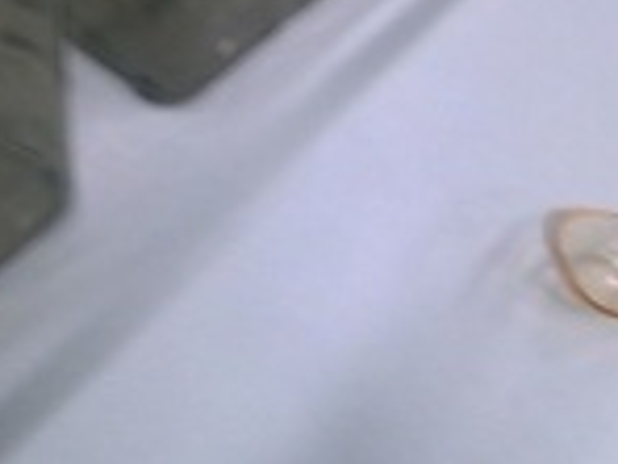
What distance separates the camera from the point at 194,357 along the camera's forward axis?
0.187 meters

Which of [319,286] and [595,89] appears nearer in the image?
[319,286]

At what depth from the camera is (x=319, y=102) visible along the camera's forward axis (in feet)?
0.757

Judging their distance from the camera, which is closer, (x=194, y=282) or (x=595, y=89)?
(x=194, y=282)

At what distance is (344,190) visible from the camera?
216 mm

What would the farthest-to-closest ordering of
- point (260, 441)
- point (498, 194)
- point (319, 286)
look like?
1. point (498, 194)
2. point (319, 286)
3. point (260, 441)

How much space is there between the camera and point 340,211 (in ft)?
0.698

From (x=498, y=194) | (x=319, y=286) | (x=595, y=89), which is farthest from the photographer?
(x=595, y=89)

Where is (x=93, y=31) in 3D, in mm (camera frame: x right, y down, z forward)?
(-53, -49, 217)

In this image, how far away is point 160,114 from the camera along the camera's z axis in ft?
0.725

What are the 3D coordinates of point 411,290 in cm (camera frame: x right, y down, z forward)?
(2.2, 1.2, 20.4)

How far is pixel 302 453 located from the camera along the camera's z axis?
18.0 centimetres

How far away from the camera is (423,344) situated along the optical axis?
197 millimetres

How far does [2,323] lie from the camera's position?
185mm

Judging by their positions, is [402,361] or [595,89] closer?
[402,361]

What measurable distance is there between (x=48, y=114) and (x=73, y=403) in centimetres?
5.6

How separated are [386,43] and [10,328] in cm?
12.4

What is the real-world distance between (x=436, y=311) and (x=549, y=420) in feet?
0.103

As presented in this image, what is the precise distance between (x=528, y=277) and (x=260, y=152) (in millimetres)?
68

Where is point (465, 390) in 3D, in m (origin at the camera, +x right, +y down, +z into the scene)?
(0.032, 0.032, 0.193)

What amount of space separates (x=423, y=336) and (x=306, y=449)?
0.119ft

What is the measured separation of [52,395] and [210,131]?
75mm

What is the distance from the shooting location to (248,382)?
18.7cm
